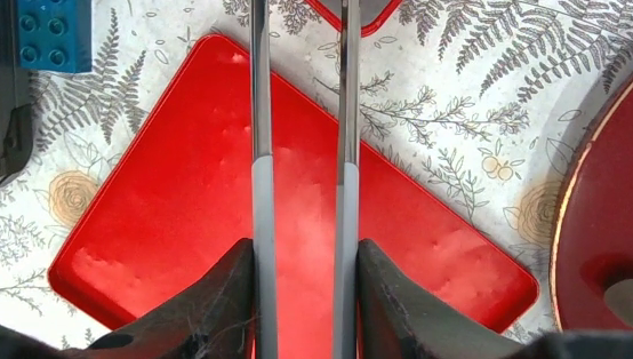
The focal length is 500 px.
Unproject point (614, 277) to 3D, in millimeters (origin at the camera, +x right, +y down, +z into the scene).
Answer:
(177, 58, 293)

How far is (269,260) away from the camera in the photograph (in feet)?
0.417

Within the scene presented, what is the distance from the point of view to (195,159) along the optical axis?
29.6 centimetres

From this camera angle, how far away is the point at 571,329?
0.992 feet

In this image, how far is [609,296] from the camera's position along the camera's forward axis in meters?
0.279

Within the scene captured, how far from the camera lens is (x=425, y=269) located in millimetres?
303

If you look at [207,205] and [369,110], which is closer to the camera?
[369,110]

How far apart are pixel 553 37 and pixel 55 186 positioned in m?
0.306

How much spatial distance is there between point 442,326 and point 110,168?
26.8 cm

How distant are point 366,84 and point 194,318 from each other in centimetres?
21.4

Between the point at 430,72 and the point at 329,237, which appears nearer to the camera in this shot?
the point at 430,72

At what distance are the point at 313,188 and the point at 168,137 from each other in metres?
0.092

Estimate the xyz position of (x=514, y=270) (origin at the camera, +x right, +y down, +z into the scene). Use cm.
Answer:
(12.0, 5.5, 29.9)

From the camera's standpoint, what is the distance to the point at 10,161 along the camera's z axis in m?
0.273

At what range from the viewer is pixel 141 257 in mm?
316

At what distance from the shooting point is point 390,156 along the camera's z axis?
0.947 feet

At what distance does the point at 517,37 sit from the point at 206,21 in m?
0.170

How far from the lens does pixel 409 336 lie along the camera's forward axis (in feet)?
0.245

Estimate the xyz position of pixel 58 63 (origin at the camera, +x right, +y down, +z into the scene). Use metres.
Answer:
(-0.141, -0.063, 0.267)

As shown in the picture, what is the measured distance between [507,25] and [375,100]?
0.080 m
